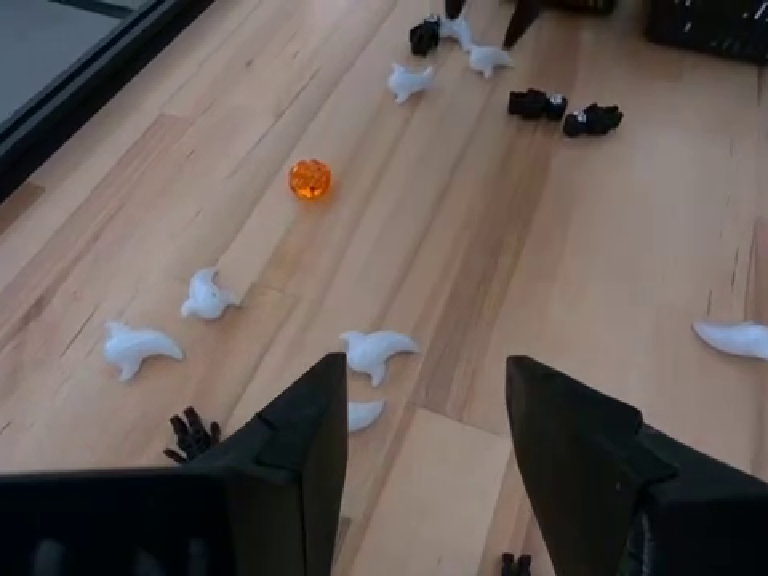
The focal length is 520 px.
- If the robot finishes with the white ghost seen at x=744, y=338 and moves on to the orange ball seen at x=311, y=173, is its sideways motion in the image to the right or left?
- left
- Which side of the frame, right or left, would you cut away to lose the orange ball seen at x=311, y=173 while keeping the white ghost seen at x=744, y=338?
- left
